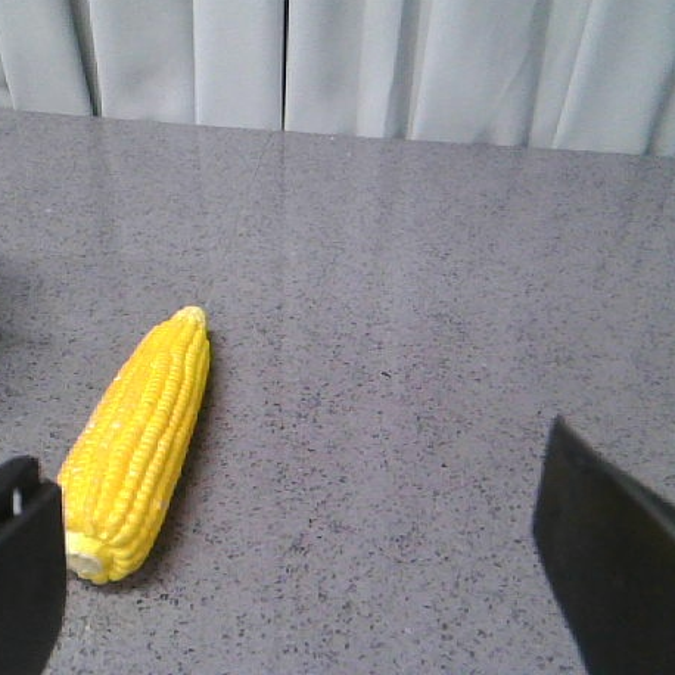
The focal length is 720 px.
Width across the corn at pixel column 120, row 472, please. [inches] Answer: 1.9 in
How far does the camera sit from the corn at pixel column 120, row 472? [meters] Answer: 0.317 m
